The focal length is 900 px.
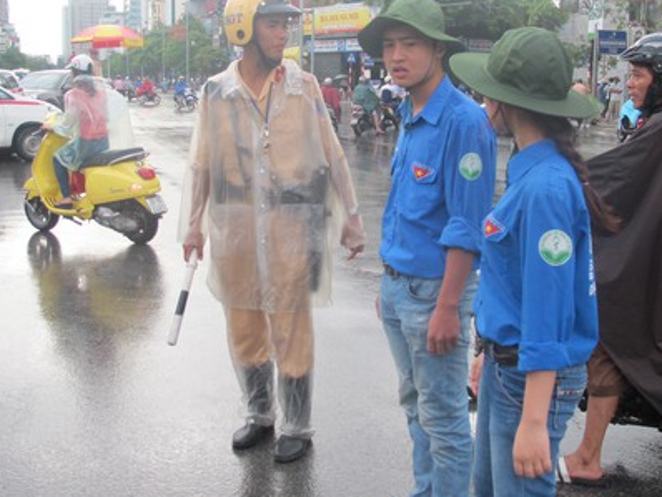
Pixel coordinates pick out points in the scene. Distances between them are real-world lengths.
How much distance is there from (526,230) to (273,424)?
7.41 ft

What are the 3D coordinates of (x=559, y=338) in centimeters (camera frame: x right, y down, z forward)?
(55, 22, 220)

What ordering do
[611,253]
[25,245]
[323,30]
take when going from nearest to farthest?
[611,253] < [25,245] < [323,30]

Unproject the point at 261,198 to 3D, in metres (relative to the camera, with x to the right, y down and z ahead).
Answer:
(-0.29, -0.21, 3.78)

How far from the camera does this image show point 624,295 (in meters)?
3.46

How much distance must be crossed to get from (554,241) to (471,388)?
72.5 inches

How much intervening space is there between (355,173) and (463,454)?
1182cm

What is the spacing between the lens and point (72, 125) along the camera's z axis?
8.49 metres

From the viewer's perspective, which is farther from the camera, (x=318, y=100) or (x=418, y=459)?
(x=318, y=100)

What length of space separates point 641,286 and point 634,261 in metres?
0.10

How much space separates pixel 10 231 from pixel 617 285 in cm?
714

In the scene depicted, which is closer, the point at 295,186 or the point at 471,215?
the point at 471,215

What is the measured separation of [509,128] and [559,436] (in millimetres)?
813

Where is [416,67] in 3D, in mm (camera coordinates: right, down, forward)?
(280, -593, 2931)

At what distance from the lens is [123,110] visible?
28.8 ft

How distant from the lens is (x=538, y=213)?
218 centimetres

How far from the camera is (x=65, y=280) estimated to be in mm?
7184

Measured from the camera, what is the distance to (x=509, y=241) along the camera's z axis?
2.31 m

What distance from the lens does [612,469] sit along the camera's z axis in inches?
151

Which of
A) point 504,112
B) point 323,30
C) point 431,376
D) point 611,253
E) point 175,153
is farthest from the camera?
point 323,30

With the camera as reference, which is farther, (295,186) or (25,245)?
(25,245)

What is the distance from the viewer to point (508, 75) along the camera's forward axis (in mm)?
2326

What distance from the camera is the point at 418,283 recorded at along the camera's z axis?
295cm
